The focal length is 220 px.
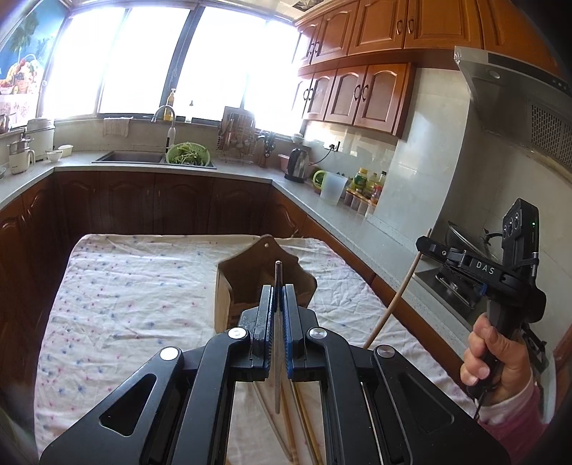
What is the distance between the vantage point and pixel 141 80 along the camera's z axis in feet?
4.15

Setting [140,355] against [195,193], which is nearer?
[140,355]

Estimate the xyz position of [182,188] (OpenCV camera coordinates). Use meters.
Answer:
(-0.538, -0.271, 1.191)

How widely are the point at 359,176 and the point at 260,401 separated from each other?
135.6 cm

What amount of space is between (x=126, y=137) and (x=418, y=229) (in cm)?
197.7

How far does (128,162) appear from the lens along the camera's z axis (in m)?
1.04

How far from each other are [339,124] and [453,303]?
1186 mm

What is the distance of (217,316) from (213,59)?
2032 millimetres

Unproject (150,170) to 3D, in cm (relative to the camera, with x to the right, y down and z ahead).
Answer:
(-69.6, -35.8, 105.4)

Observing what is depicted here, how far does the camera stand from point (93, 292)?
32.9 centimetres

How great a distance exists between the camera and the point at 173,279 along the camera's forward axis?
44.8 centimetres

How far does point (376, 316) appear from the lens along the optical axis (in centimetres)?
49.8

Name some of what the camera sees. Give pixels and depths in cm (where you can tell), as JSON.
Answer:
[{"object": "holder", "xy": [247, 283], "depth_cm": 35.2}, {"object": "upright metal chopstick", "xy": [278, 358]}]

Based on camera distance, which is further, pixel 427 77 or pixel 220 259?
pixel 427 77

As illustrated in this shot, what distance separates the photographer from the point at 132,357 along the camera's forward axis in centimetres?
25.4

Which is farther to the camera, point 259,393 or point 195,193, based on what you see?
point 195,193

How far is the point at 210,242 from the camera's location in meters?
0.59

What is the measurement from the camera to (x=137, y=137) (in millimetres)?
1338
